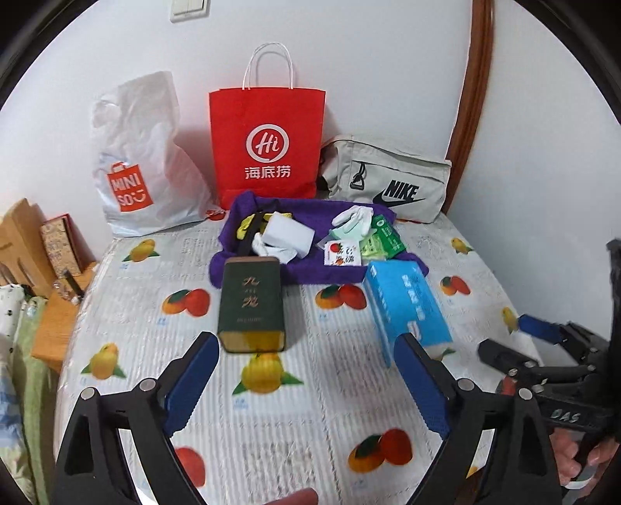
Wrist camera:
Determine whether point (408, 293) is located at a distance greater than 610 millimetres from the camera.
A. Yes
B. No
B
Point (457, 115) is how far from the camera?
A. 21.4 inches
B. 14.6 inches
A
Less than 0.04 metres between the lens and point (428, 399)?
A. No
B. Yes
A
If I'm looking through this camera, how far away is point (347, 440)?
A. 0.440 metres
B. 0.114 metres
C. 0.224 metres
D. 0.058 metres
C
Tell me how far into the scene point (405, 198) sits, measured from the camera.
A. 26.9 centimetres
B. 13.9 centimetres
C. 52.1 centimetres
C
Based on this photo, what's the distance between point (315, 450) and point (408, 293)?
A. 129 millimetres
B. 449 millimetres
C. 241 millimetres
C
